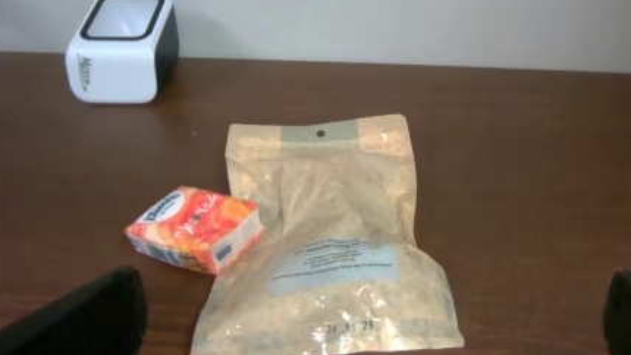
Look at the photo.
Please say distance from gripper finger tip until the beige pouch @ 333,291. -> 18.1 centimeters.
the packet @ 198,228 less than 48 centimeters from the end effector fingertips
Yes or no? -> Yes.
